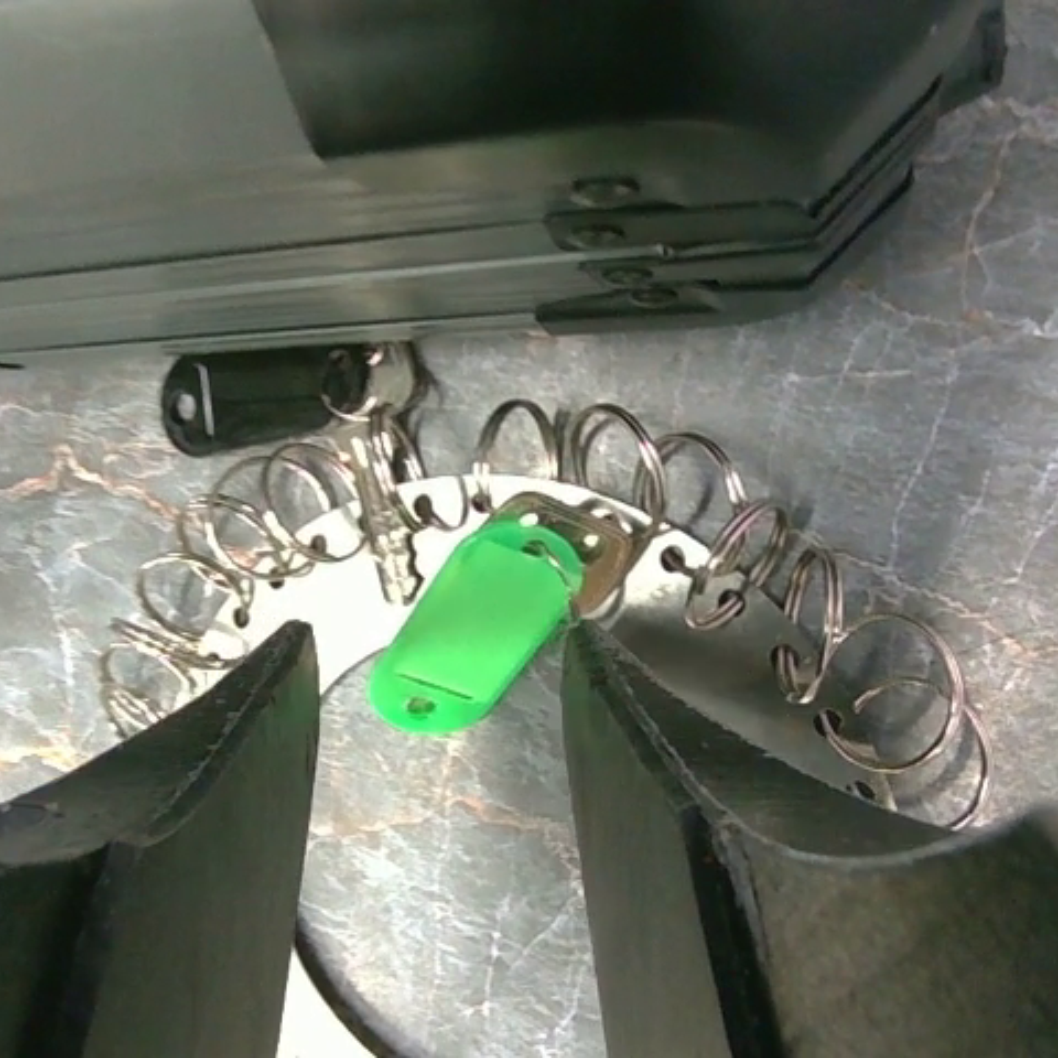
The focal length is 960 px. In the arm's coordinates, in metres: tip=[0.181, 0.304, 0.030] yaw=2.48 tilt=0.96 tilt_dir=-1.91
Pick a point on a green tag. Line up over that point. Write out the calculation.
Green tag: pixel (483, 622)
Spot straight below the gripper: (439, 639)
Gap right in the image ≈ 0.008 m
Gap up in the image ≈ 0.003 m
Image right, in the arm's axes = (cos(yaw), sin(yaw)) = (cos(2.48), sin(2.48)) = (-0.789, 0.614)
Image up, in the arm's axes = (-sin(yaw), cos(yaw)) = (-0.614, -0.789)
Move = gap right · image right + gap up · image up = 0.008 · (-0.789, 0.614) + 0.003 · (-0.614, -0.789) = (-0.008, 0.003) m
New position = tip + move = (0.181, 0.304) + (-0.008, 0.003) = (0.173, 0.307) m
Length of the move = √((-0.008)² + 0.003²) = 0.009 m
Lined up already (within 0.02 m)? 0.009 < 0.02, so yes
